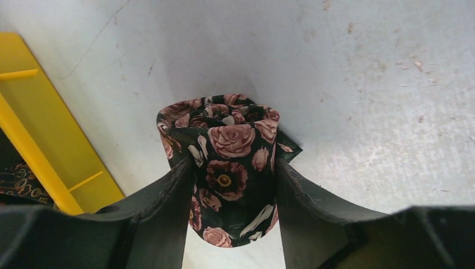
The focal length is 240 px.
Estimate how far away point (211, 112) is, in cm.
16.1
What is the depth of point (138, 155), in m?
0.25
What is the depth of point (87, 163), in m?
0.26
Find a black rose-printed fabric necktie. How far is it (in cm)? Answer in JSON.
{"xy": [218, 129], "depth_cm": 11.7}
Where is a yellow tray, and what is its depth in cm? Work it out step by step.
Position in the image: (38, 125)
Endpoints: (15, 145), (68, 110)
Span in pixels = √((68 - 15)² + (145 - 110)²) = 64 px
Real span ≈ 6.3 cm
Distance = focal length · real span / span in pixels = 240 · 6.3 / 64 = 23.6 cm
